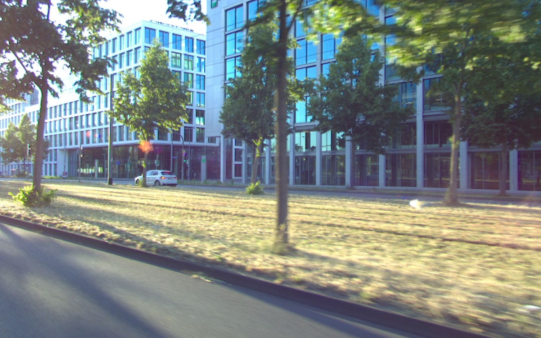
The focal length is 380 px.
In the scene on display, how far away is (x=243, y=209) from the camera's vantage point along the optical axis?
13.1 meters

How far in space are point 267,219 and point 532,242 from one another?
5.63 meters

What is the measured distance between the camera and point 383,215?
11.8 meters

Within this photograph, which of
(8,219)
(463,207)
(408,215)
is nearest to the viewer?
(8,219)

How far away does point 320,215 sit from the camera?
37.2ft

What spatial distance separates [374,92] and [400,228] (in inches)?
894

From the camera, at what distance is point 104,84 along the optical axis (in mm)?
75296

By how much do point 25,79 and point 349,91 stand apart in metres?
23.3

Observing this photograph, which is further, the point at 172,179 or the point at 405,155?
the point at 405,155

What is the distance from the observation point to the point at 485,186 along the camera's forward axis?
4765cm

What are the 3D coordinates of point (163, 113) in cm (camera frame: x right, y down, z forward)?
(-772, -387, 2705)

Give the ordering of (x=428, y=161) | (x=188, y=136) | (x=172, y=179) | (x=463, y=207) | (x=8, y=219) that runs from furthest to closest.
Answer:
1. (x=188, y=136)
2. (x=428, y=161)
3. (x=172, y=179)
4. (x=463, y=207)
5. (x=8, y=219)

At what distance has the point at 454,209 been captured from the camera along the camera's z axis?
14.0m

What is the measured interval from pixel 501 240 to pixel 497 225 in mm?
2335

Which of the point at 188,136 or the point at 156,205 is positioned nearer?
the point at 156,205

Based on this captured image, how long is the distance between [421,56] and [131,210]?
10.1 metres

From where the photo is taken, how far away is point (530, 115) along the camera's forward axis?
23927 mm

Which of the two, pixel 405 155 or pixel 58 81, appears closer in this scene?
pixel 58 81

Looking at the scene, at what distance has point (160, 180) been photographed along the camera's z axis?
95.8 ft

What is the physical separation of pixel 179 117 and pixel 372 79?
14481 mm

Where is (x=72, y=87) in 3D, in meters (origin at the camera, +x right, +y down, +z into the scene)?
(-5.71, -2.30, 10.65)

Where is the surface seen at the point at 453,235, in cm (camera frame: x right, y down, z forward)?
(366, 129, 805)

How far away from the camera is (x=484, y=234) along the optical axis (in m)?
8.19
